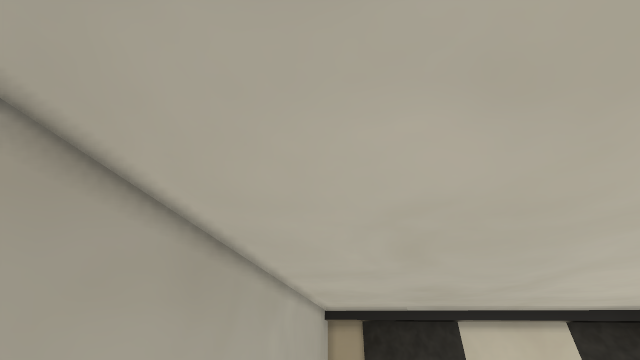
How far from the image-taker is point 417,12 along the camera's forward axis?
16.8 cm

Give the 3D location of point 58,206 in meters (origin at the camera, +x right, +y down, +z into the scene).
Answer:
(-0.267, 0.027, 0.270)

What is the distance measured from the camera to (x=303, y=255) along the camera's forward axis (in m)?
0.617

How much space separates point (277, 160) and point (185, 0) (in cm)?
16.9

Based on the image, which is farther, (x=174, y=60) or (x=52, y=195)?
(x=52, y=195)

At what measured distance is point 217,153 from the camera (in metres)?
0.296

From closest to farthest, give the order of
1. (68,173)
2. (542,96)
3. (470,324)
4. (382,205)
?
(542,96), (68,173), (382,205), (470,324)

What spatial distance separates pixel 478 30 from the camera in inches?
6.95

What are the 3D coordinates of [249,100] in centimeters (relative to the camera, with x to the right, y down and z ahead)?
(-6.1, -6.9, 23.1)

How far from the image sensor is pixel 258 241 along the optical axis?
541mm

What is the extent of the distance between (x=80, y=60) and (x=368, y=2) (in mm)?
216

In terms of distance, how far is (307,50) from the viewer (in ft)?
0.627

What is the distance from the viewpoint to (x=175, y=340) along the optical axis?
40.5 cm

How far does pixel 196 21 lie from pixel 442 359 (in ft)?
5.531

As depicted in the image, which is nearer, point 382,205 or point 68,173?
point 68,173

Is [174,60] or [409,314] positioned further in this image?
[409,314]

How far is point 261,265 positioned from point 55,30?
61.5 centimetres

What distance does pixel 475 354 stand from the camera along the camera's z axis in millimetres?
1316

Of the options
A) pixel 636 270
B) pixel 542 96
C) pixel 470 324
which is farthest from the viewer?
pixel 470 324

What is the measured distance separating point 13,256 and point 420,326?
1611 millimetres

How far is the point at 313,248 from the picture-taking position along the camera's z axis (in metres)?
0.572

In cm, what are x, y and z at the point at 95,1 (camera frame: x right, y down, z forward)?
(-14.1, -11.2, 16.6)

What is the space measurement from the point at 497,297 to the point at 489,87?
3.713 ft
